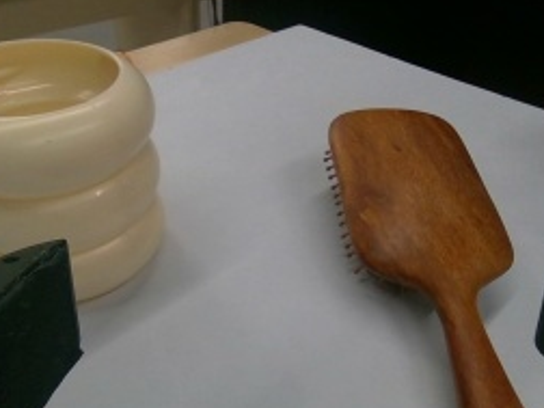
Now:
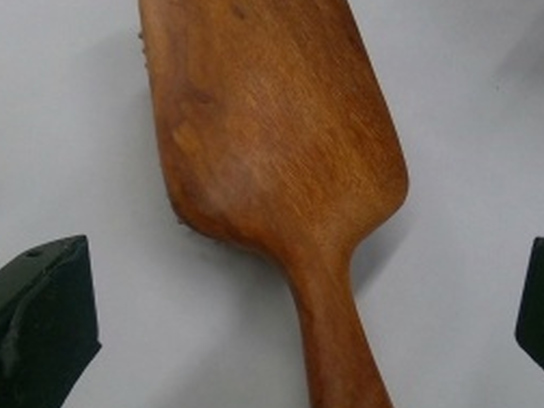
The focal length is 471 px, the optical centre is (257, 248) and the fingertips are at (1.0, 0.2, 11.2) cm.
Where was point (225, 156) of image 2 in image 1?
[395, 227]
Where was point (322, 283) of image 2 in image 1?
[460, 305]
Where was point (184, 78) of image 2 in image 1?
[365, 183]
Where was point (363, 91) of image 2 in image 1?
[479, 196]
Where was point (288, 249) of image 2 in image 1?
[436, 284]
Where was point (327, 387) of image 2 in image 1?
[466, 366]
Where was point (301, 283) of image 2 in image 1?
[446, 305]
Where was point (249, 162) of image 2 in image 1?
[410, 232]
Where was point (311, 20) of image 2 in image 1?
[442, 153]
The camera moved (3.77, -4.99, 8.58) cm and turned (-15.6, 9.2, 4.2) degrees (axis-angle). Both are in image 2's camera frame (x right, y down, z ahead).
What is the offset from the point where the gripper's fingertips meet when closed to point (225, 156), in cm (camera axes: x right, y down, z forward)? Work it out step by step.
In image 1: (395, 227)
Lens distortion: small
With the camera's turn undone = (395, 227) rotated by (15.6, -9.2, -4.2) degrees = (314, 89)
Shift in x = 314 - 225 = 89 px
Pixels from centre = 314 - 257 = 57 px
Depth = (focal length · move right - pixels from centre · move ahead) / shift = (471 · 3.77 - 57 · 8.58) / 89 = (1775.67 - 489.06) / 89 = 1286.61 / 89 = 14.5 cm
Right of the camera = (x - centre x) · depth / focal length = (225 - 257) · 14.5 / 471 = -1.0 cm
Down from the camera = (y - centre y) · depth / focal length = (156 - 248) · 14.5 / 471 = -2.8 cm
From the fingertips = (right, down, depth) - fingertips = (-1.0, -2.8, 14.5) - (1.0, 0.2, 11.2) = (-2.0, -3.0, 3.3) cm
Would the fingertips close on that exact spot? no
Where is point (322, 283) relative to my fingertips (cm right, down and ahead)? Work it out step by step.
In image 1: (460, 305)
Lens distortion: small
With the camera's turn undone = (460, 305) rotated by (15.6, -9.2, -4.2) degrees = (375, 164)
Shift in y = 164 - 283 = -119 px
Pixels from centre = 164 - 248 = -84 px
Depth = (focal length · move down - pixels from centre · move ahead) / shift = (471 · (-4.99) - (-84) · 8.58) / (-119) = (-2350.29 - (-720.72)) / (-119) = -1629.57 / (-119) = 13.7 cm
Right of the camera = (x - centre x) · depth / focal length = (322 - 257) · 13.7 / 471 = 1.9 cm
Down from the camera = (y - centre y) · depth / focal length = (283 - 248) · 13.7 / 471 = 1.0 cm
From the fingertips = (right, down, depth) - fingertips = (1.9, 1.0, 13.7) - (1.0, 0.2, 11.2) = (0.9, 0.8, 2.5) cm
Would the fingertips close on that exact spot? no
